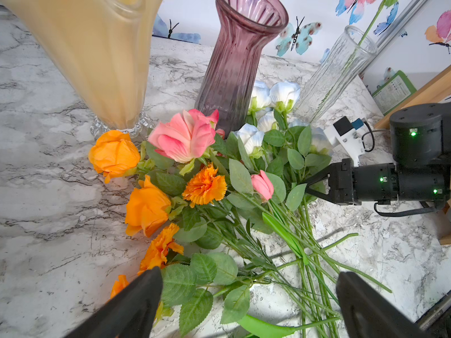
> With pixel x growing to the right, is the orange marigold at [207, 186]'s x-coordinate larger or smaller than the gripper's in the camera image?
Smaller.
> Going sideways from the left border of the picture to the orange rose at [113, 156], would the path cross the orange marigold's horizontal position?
No.
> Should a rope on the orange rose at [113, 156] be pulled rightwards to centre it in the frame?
Yes.
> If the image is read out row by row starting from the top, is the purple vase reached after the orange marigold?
No.
